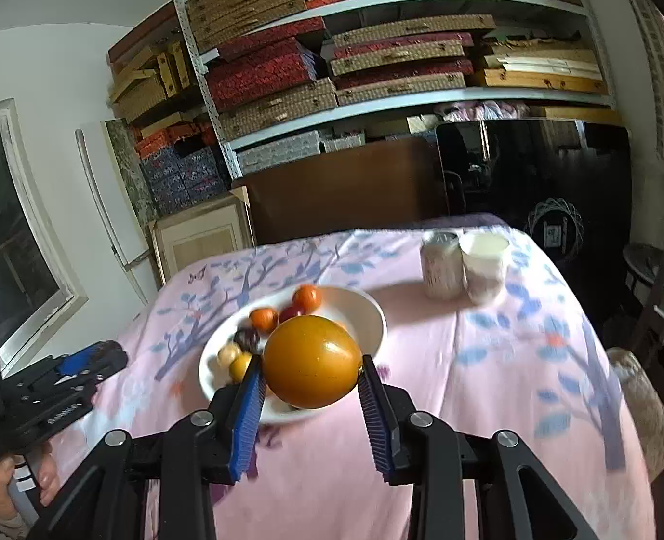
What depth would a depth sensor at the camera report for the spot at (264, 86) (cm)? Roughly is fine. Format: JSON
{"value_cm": 100}
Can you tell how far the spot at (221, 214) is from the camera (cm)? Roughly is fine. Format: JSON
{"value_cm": 132}
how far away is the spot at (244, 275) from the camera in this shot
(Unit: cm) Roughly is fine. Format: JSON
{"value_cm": 65}
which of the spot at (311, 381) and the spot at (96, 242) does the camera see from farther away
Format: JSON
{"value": "spot at (96, 242)"}
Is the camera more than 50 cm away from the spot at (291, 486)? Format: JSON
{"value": false}
